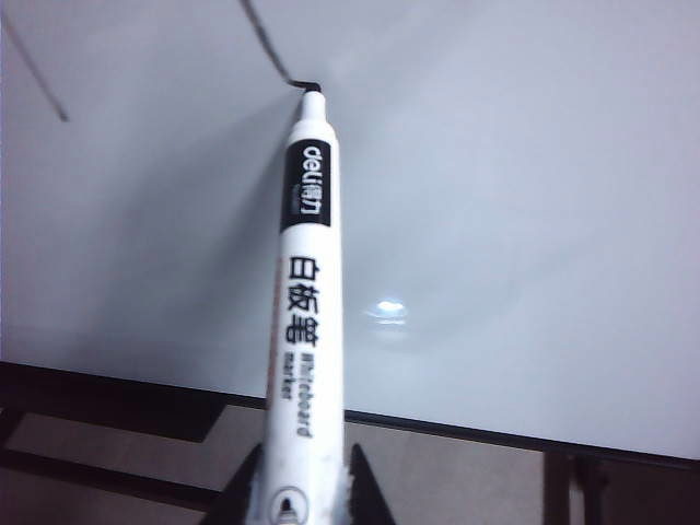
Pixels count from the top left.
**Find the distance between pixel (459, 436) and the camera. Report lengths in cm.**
From where the picture was taken, pixel (459, 436) is about 32.7 cm away.

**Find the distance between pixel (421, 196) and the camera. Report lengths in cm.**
From where the picture was taken, pixel (421, 196) is about 17.7 cm away.

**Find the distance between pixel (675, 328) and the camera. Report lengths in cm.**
From where the picture was taken, pixel (675, 328) is about 20.2 cm away.

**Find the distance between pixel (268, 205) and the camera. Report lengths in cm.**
From where the picture was taken, pixel (268, 205) is about 19.9 cm away.

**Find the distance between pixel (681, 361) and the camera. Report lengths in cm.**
From where the picture was taken, pixel (681, 361) is about 21.8 cm away.

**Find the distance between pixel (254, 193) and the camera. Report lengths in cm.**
From where the picture was taken, pixel (254, 193) is about 19.6 cm away.

